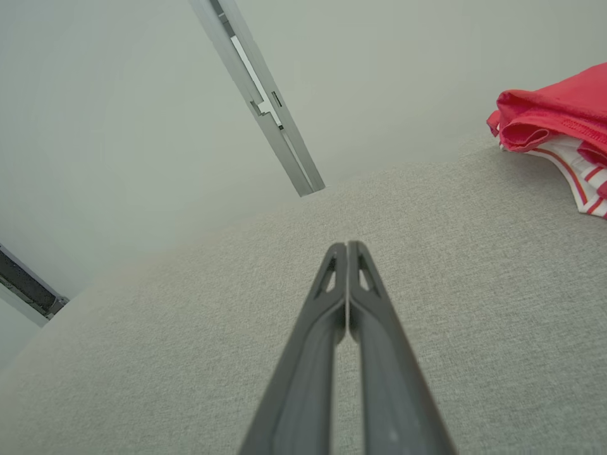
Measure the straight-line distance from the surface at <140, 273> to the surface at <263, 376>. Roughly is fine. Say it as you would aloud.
forty centimetres

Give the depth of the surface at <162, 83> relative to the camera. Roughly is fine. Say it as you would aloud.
seventy-four centimetres

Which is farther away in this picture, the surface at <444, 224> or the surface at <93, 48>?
the surface at <93, 48>

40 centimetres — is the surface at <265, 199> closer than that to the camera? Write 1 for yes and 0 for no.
0

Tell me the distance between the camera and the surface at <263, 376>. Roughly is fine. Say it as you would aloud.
twenty-five centimetres

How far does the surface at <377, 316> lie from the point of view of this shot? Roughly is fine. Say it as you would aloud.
seven centimetres

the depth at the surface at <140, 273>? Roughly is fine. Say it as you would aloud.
fifty-six centimetres

